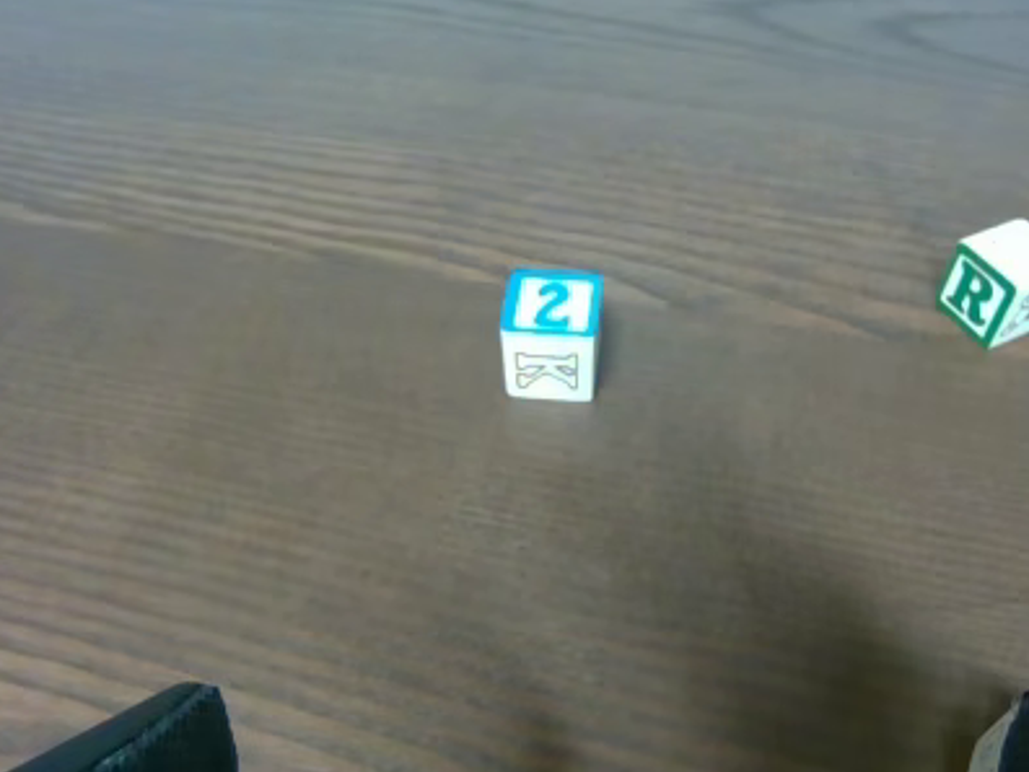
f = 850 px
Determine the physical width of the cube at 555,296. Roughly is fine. Looks like 1 in.
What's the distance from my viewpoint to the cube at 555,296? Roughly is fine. Roughly 10 in from the viewpoint.
